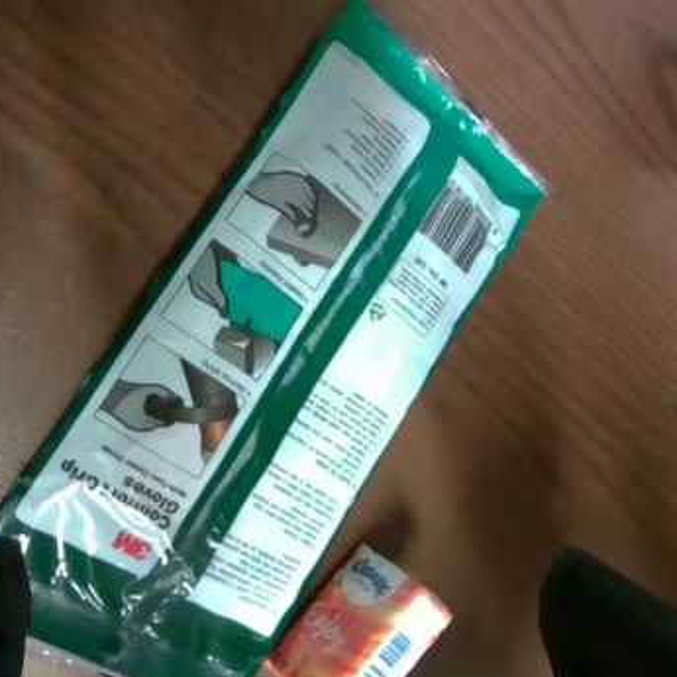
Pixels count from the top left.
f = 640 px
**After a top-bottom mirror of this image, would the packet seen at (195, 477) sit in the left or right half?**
left

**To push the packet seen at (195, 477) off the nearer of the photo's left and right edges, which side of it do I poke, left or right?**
right

